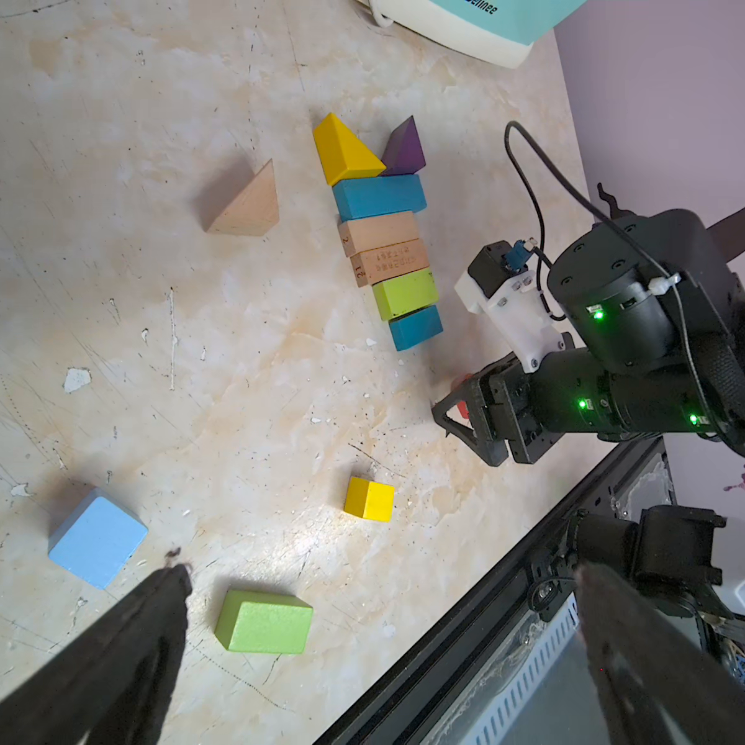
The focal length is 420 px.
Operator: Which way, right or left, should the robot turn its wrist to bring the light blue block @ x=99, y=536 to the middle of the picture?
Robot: left
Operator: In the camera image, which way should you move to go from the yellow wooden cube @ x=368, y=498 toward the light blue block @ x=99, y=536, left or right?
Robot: left
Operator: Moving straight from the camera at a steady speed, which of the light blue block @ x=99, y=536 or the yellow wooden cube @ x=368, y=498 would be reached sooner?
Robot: the light blue block
